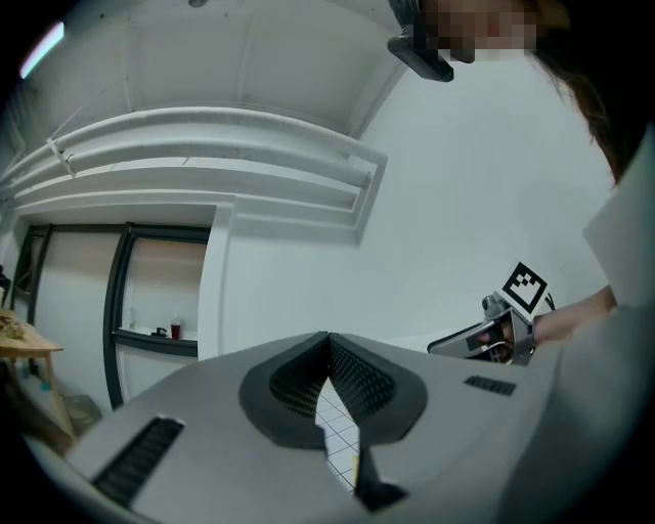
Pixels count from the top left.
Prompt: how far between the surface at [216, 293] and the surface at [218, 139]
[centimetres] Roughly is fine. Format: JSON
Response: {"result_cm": 89}

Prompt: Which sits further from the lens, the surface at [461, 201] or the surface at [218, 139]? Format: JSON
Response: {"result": "surface at [218, 139]"}

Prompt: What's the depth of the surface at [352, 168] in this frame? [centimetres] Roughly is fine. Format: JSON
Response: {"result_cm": 104}

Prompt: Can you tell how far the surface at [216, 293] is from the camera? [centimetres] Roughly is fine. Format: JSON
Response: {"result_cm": 70}

